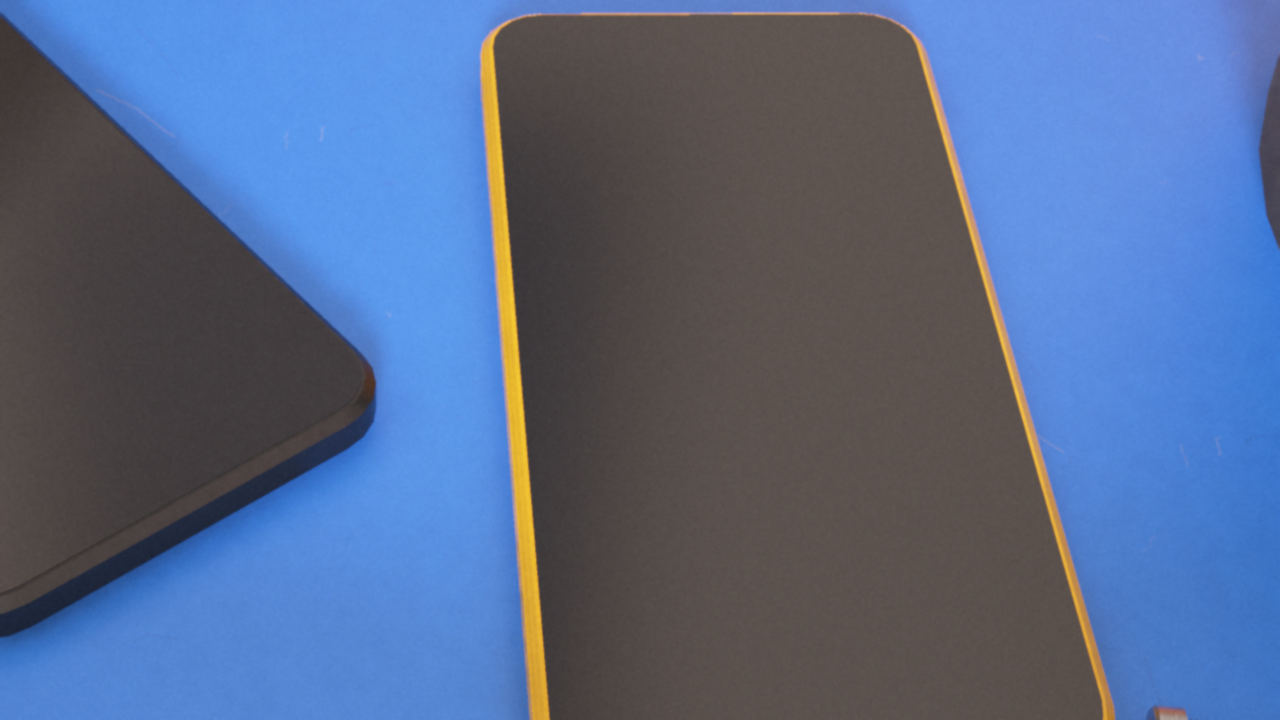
<question>Of the two, point (646, 696) and point (22, 247), which is closest to the camera? Answer in a sentence.</question>
<answer>Between point (22, 247) and point (646, 696), the nearer to the camera turns out to be point (646, 696).</answer>
<question>Depth estimate for point (375, 321), please. Measure in m. Answer in a sentence.</question>
<answer>The depth at point (375, 321) is 0.363 m.</answer>
<question>How far off is point (1064, 559) from whoever took this picture? Measure in m. Answer in a sentence.</question>
<answer>Point (1064, 559) sits 0.329 m from the camera.</answer>
<question>I'd like the distance from the camera to point (563, 170). Measure in m. Answer in a sentence.</question>
<answer>In camera coordinates, point (563, 170) has a depth of 0.378 m.</answer>
<question>What depth would a depth sensor at the camera report for point (726, 469)? Measure in m. Answer in a sentence.</question>
<answer>The distance from the camera to point (726, 469) is 0.336 m.</answer>
<question>What is the depth value of point (971, 495)? Measure in m. Answer in a sentence.</question>
<answer>From the lens, point (971, 495) is about 0.336 m away.</answer>
<question>How far apart, point to point, are point (971, 495) and point (375, 321)? Measure in m. Answer in a sentence.</question>
<answer>A straight line from point (971, 495) to point (375, 321) would be 0.095 m long.</answer>
